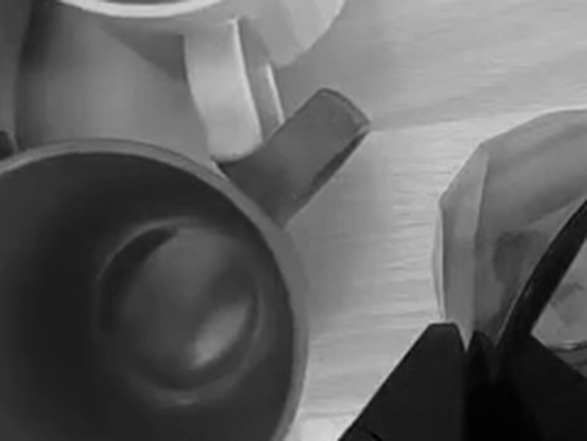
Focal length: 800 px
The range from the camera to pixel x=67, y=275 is 23.5 cm.
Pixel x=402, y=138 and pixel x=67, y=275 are 11.0 cm apart.
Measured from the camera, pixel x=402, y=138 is 25.8 cm away.
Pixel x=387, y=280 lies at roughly 25.6 cm from the camera.
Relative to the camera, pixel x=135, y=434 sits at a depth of 23.2 cm.
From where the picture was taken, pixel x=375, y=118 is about 25.9 cm away.
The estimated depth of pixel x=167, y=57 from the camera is 21.5 cm.
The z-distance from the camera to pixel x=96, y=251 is 24.4 cm.
